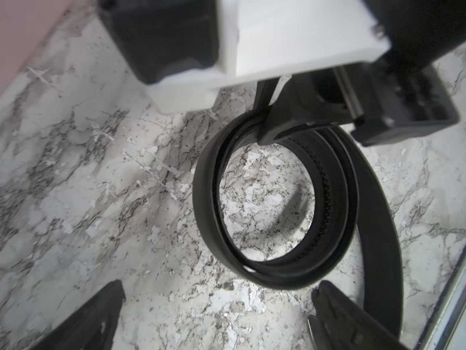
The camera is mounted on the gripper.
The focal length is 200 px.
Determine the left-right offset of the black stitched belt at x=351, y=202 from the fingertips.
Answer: right 110 millimetres
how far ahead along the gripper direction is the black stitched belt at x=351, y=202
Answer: 71 millimetres
